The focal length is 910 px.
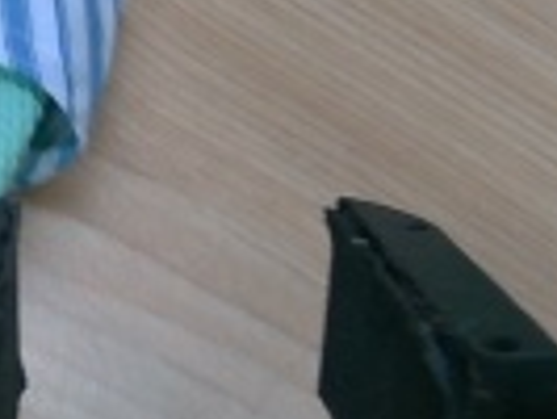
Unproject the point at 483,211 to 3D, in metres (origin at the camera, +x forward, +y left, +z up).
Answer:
(0.177, -0.036, 0.000)

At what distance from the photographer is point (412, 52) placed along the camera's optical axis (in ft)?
0.615

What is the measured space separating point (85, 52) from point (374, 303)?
8.2 cm

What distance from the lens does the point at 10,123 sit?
0.140 metres

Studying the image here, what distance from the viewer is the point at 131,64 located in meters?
0.172

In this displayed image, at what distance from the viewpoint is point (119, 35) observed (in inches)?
6.84

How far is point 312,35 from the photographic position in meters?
0.184

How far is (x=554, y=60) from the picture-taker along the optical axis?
0.194 m

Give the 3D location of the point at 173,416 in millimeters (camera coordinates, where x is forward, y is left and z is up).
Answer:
(148, 17, -34)

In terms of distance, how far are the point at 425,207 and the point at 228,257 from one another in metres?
0.038

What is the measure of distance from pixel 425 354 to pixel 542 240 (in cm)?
10.4

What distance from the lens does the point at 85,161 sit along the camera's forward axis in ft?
0.532

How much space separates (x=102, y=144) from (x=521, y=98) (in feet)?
0.270

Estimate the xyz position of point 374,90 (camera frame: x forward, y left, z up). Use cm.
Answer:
(18.2, -1.7, 2.3)

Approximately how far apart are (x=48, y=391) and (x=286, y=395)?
4.0 cm

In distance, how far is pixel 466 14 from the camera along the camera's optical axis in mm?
194

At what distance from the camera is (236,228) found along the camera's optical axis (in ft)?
0.538
